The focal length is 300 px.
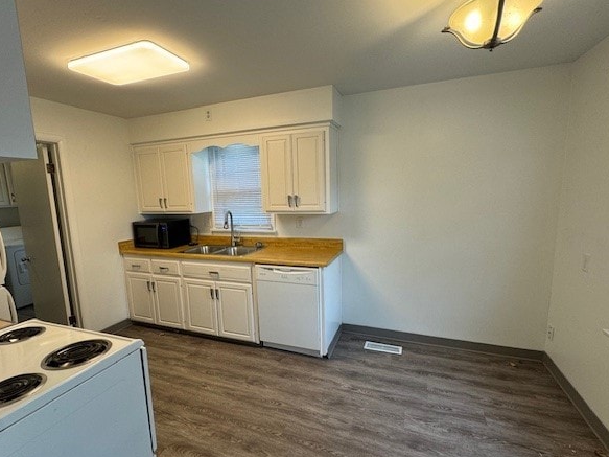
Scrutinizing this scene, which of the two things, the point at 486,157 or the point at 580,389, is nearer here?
the point at 580,389

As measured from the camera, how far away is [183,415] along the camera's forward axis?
205cm

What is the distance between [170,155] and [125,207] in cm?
86

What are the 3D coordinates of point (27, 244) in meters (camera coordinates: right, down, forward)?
(-3.08, 0.17, 3.19)

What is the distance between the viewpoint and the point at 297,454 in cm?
174

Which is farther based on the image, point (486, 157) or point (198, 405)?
point (486, 157)

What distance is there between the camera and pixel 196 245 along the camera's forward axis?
358cm

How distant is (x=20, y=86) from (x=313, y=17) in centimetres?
138

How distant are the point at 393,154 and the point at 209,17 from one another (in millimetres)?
1938

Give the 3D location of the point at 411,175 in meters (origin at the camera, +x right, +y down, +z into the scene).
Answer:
(1.01, -0.50, 2.86)

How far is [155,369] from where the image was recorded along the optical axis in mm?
2590

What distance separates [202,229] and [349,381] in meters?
2.42

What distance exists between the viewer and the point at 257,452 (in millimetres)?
1750

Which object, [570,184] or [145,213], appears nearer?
[570,184]

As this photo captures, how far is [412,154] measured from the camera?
9.32 ft

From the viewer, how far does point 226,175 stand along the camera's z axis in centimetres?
352

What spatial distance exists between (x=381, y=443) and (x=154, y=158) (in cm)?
352

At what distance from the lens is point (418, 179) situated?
112 inches

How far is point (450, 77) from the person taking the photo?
262cm

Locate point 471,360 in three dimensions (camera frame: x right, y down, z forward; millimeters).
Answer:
(1501, 1187, 2703)

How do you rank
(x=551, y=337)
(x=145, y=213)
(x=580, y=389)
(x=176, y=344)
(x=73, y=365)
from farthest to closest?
(x=145, y=213)
(x=176, y=344)
(x=551, y=337)
(x=580, y=389)
(x=73, y=365)

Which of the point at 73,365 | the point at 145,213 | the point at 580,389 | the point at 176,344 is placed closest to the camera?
the point at 73,365

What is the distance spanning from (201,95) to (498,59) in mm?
2476
